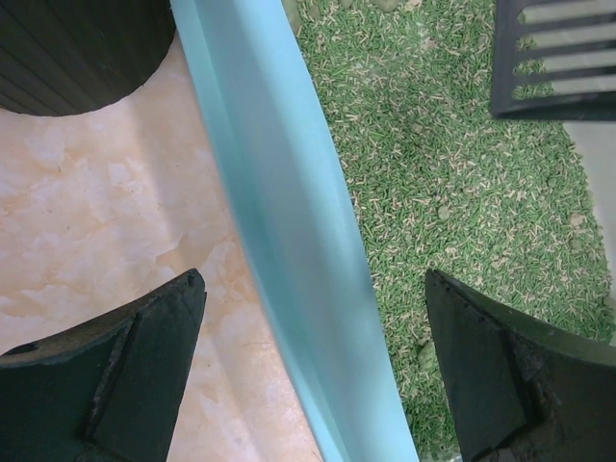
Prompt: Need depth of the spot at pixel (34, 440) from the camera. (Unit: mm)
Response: 63 mm

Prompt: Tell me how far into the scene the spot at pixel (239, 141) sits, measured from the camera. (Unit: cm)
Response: 19.9 cm

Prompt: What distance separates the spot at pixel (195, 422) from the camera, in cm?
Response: 27.4 cm

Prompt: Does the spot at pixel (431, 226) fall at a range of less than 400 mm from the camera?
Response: yes

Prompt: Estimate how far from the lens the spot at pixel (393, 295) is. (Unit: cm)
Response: 28.8 cm

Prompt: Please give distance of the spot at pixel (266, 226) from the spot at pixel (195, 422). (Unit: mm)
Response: 171 mm

